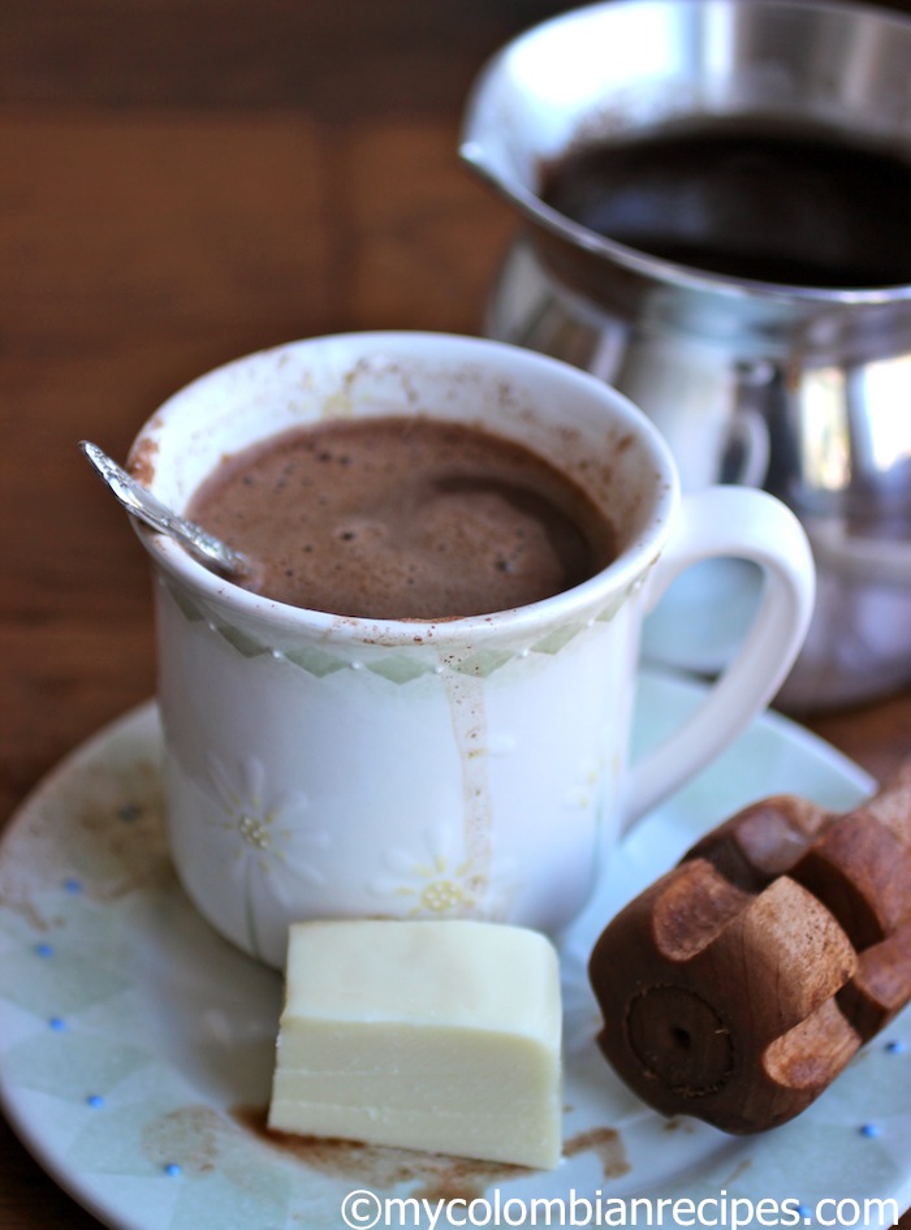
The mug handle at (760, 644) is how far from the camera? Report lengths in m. 0.378 m
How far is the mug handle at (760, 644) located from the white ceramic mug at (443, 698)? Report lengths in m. 0.069 m
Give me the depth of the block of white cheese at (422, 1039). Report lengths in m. 0.336 m
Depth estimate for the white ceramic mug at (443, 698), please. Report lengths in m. 0.334 m
